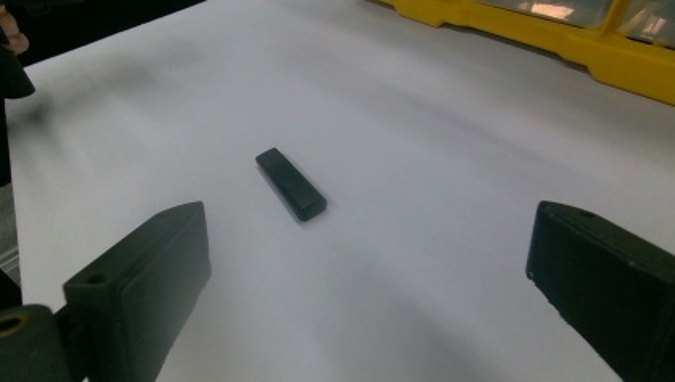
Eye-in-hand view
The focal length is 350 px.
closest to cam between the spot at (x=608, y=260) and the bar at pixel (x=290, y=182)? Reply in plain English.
The spot at (x=608, y=260) is nearer.

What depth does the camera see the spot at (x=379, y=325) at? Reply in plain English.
It's about 15.0 centimeters away.

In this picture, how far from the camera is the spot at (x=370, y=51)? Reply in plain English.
Close to 30.7 centimeters.

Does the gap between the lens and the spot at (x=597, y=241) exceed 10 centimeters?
no

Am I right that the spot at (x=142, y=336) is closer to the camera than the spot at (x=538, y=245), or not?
yes

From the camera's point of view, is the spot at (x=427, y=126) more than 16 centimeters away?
yes

